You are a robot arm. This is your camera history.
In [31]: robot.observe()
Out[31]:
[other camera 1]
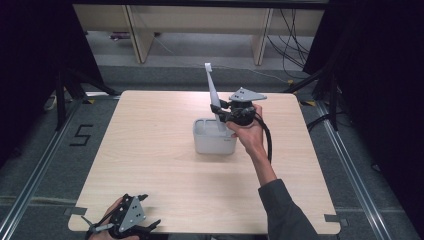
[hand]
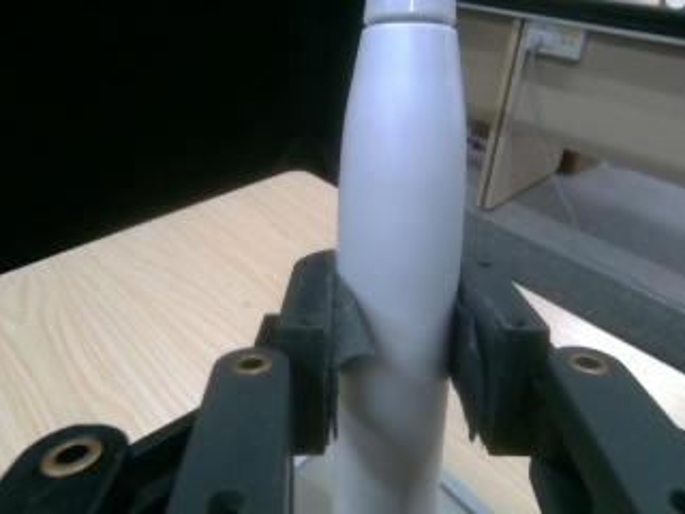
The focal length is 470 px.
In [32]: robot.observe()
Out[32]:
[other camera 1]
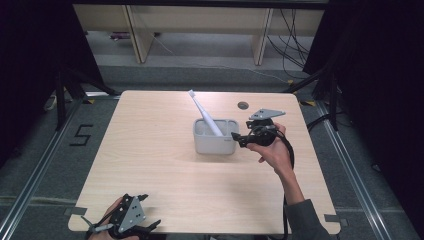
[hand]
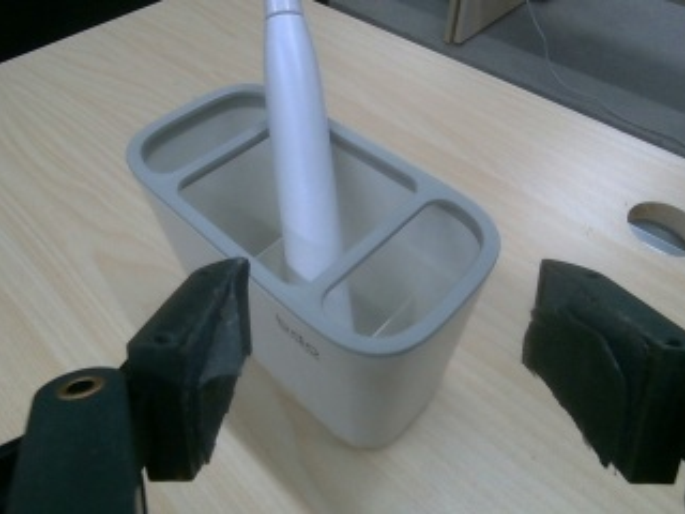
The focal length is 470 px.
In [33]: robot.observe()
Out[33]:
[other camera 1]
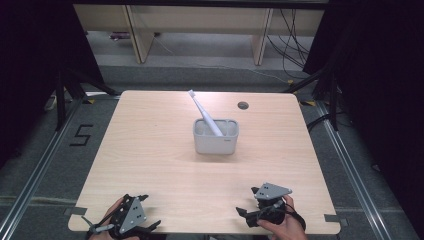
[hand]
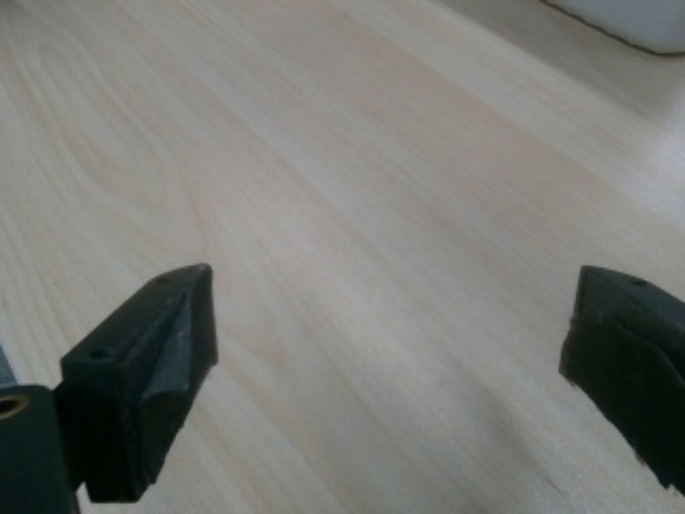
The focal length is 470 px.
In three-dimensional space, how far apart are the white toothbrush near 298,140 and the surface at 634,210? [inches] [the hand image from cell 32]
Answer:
10.3 inches
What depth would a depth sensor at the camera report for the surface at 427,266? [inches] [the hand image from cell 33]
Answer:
5.9 inches
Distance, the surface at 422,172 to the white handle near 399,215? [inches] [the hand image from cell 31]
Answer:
0.3 inches
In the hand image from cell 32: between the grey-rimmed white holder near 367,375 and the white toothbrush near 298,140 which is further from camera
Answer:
the white toothbrush
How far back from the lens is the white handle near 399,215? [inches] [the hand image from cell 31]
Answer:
3.3 inches
